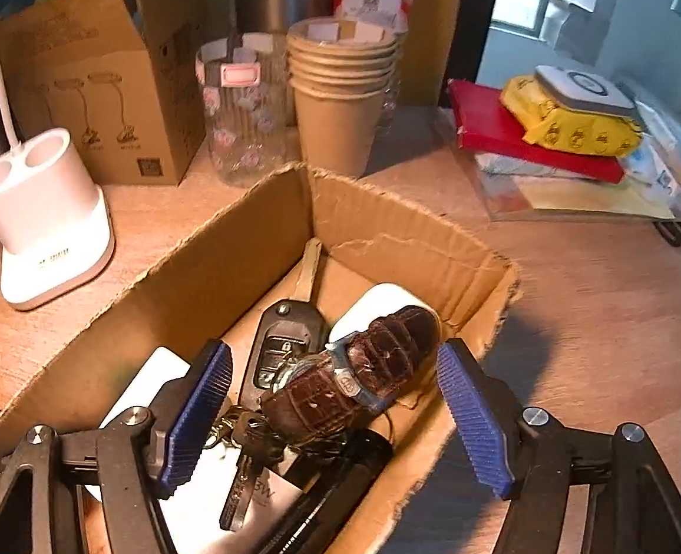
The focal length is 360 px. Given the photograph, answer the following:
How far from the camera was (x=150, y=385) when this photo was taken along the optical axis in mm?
135

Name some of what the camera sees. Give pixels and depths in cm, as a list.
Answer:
- black car key fob (280, 345): 17.6 cm
- brown crocodile-pattern leather watch strap (340, 379): 11.8 cm

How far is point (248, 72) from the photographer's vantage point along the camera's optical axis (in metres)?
0.187

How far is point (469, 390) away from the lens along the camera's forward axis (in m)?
0.093

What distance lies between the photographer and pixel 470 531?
14.1 centimetres

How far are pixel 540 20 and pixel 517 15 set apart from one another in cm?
18.1

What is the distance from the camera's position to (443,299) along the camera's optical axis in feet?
0.630

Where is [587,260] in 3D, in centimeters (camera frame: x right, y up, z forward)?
(19.8, 0.9, 24.2)

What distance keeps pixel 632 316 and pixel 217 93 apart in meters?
0.339

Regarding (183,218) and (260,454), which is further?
(183,218)

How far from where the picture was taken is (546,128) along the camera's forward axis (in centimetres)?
24.6

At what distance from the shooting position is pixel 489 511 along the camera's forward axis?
14.7cm

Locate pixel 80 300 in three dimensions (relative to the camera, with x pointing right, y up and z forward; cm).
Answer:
(-17.5, -2.0, 20.0)

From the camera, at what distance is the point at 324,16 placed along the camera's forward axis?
237mm

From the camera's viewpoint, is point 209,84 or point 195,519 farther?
point 209,84

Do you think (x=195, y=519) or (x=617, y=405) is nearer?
(x=195, y=519)

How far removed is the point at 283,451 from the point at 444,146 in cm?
29.1

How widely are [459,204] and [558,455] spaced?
234 mm
